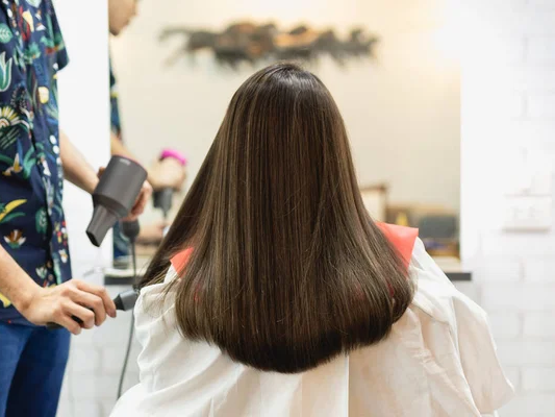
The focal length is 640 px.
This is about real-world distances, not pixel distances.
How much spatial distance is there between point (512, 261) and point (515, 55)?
67 centimetres

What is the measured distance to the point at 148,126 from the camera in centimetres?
212

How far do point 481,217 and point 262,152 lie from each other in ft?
4.48

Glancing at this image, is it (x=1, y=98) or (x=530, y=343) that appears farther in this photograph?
(x=530, y=343)

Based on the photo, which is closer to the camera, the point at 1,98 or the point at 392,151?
the point at 1,98

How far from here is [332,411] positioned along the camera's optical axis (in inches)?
36.4

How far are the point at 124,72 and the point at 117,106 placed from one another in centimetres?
11

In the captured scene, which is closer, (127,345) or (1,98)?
(1,98)

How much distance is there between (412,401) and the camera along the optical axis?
96 centimetres

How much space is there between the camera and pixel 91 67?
6.83 feet

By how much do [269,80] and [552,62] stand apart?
147 centimetres

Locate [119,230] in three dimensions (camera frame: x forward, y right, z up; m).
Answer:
(2.11, -0.52, -0.07)

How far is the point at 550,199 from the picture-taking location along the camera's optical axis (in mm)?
2085

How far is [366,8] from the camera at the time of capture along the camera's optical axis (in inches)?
82.0

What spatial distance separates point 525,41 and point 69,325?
1.70 m

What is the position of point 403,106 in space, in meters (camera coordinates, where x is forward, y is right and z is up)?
(2.11, 0.42, 0.33)

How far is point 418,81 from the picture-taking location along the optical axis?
2103mm

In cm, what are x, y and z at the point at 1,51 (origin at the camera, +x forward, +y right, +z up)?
(120, -52, 30)

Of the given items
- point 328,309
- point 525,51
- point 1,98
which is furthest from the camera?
point 525,51

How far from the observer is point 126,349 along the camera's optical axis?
83.7 inches

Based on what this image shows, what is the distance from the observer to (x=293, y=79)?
96cm

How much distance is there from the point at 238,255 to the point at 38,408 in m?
0.70

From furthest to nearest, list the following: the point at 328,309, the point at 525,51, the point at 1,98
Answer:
the point at 525,51 > the point at 1,98 > the point at 328,309
